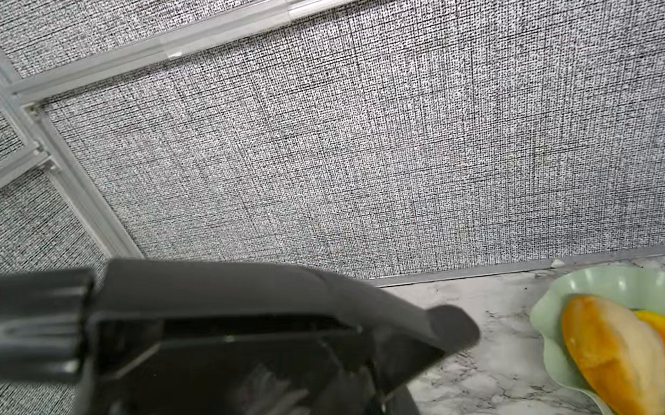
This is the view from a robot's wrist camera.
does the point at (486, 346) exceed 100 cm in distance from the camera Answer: nope
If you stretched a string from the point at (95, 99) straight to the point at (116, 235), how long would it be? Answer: That's roughly 25 cm.
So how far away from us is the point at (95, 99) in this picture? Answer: Close to 57 cm.
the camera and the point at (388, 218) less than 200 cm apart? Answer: yep
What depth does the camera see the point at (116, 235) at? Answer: About 70 cm.
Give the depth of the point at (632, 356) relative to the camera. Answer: It's 39 cm away.
